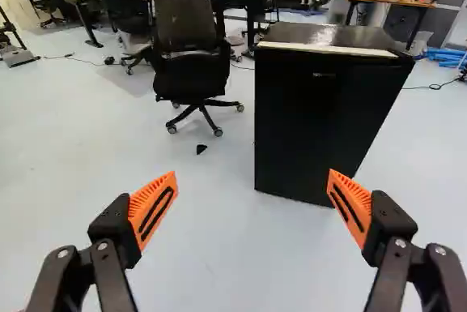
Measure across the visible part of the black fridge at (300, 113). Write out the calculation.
Actual size ≈ 45.2 cm
Edges: (254, 111), (384, 119)
Apparent size = √((384 − 254)² + (119 − 111)²) = 130 px
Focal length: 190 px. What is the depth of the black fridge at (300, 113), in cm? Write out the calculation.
Depth = focal length × actual size / apparent size = 190 × 45.2 / 130 = 66.1 cm
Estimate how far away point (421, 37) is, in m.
2.495
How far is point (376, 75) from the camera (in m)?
0.564
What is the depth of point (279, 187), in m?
1.027
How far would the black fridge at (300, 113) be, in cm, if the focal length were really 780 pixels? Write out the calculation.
Depth = focal length × actual size / apparent size = 780 × 45.2 / 130 = 271.2 cm
